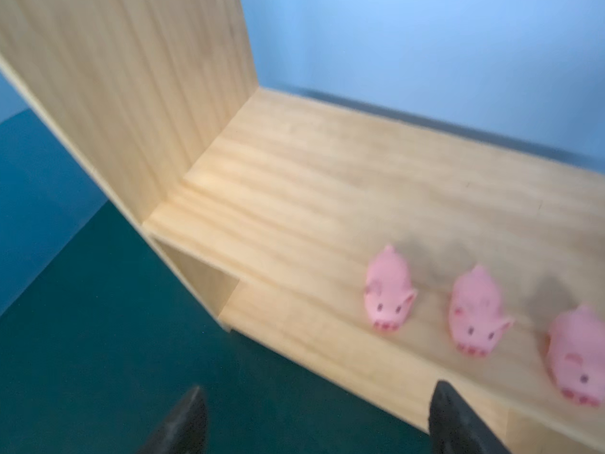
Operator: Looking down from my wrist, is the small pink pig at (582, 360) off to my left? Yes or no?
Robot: No.
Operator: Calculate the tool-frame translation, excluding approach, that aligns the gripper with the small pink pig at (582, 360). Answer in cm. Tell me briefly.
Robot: It's 14.8 centimeters to the right and 5.4 centimeters down.
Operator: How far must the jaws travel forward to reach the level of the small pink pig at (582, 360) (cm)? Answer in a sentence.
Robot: The axial distance from the jaws to the small pink pig at (582, 360) is 5.9 centimeters.
